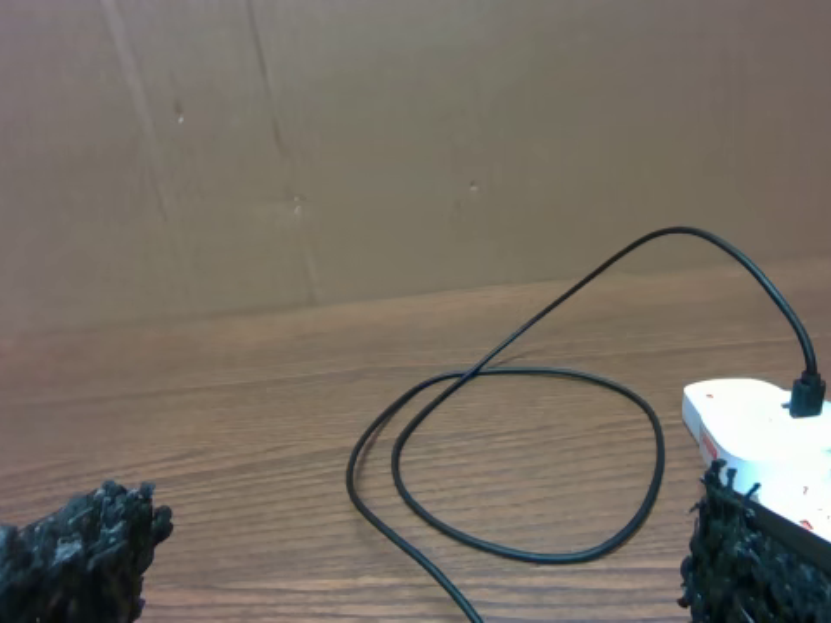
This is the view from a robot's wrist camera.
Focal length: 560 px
Question: Suppose someone nudged the white adapter at x=788, y=452 closer to the gripper. In the camera's view, would it shift left or right?
Answer: left

Question: Suppose the white adapter at x=788, y=452 gets flicked horizontally so it crosses the whole picture before leaving. Does it go left or right?
Answer: left

Question: Does hugging the left side of the frame give more or less clearance from the black plug at x=807, y=391 than hugging the right side?
Answer: more

